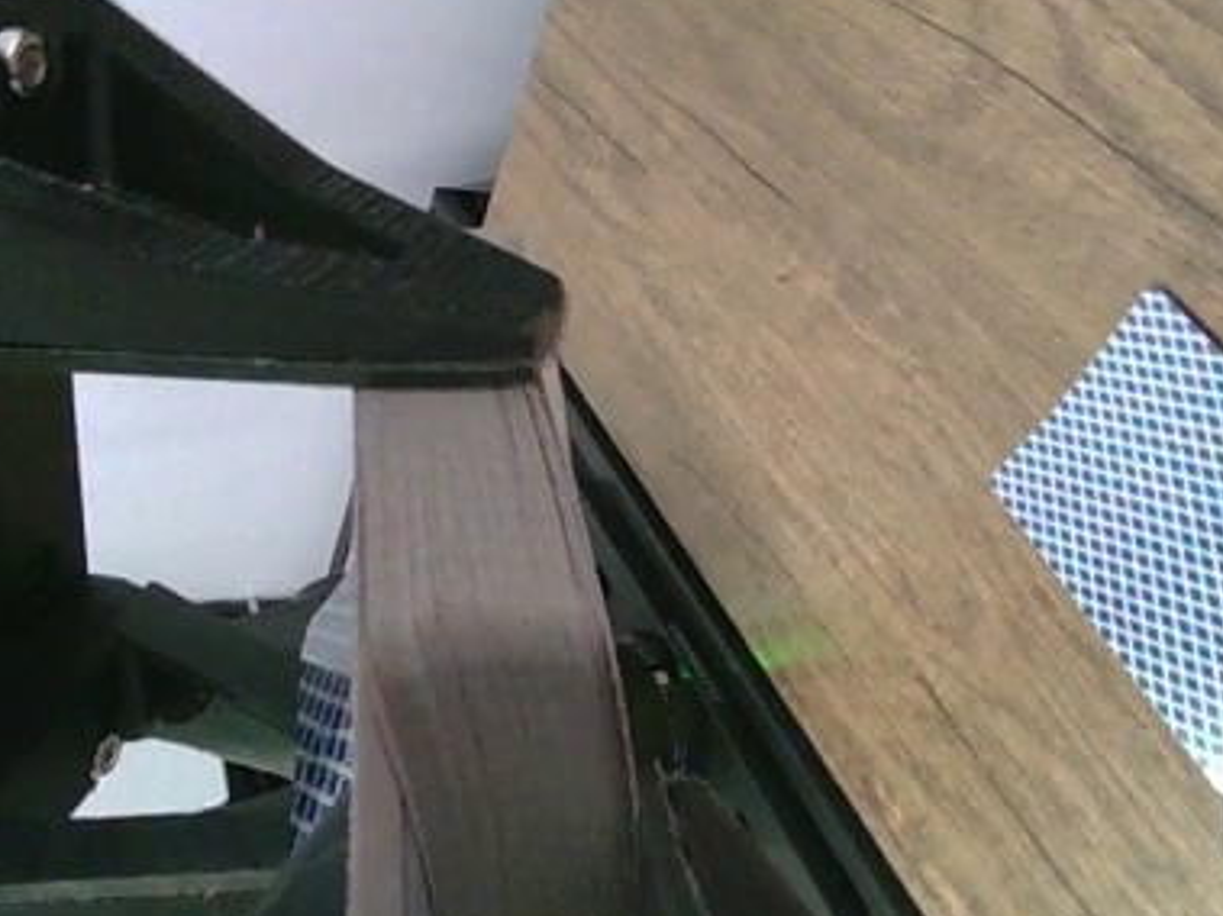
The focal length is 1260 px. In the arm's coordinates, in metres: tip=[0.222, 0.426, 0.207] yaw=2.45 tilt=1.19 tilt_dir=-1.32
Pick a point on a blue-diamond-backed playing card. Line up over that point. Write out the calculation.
Blue-diamond-backed playing card: at (1169, 472)
Spot straight below the gripper: right of the picture
Error right in the picture ≈ -0.088 m
Error up in the picture ≈ 0.042 m
Picture right, in the arm's axes = (cos(yaw), sin(yaw)) = (cos(2.45), sin(2.45)) = (-0.770, 0.638)
Picture up, in the arm's axes = (-sin(yaw), cos(yaw)) = (-0.638, -0.770)
Move = error right × picture right + error up × picture up = -0.088 × (-0.770, 0.638) + 0.042 × (-0.638, -0.770) = (0.041, -0.088) m
New position = tip + move = (0.222, 0.426) + (0.041, -0.088) = (0.263, 0.338) m
Length of the move = √(0.041² + (-0.088)²) = 0.097 m
Lined up already (within 0.02 m)? 0.097 ≥ 0.02, so no
